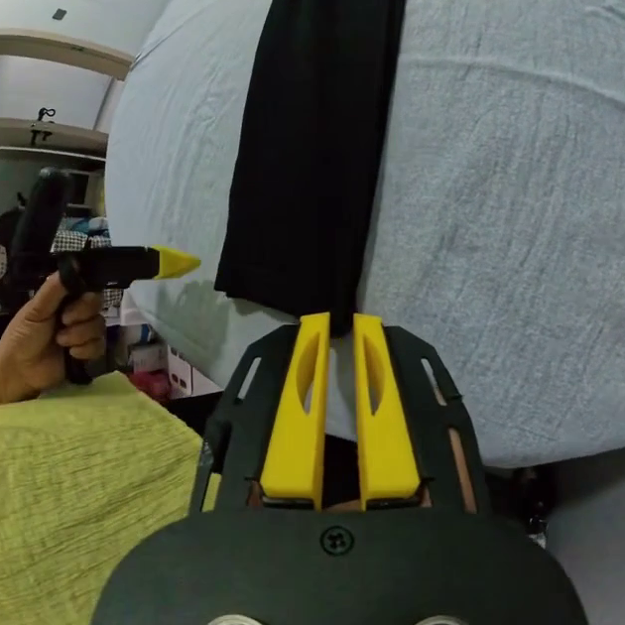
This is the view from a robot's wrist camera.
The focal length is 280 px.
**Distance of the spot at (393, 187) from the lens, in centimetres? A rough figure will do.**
22 centimetres

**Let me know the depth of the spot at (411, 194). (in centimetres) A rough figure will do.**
21 centimetres

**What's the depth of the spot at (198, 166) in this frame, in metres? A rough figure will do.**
0.37 metres

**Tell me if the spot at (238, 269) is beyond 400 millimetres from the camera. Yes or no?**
no

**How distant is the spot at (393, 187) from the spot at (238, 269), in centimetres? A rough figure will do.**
19 centimetres

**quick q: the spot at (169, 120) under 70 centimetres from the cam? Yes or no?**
yes

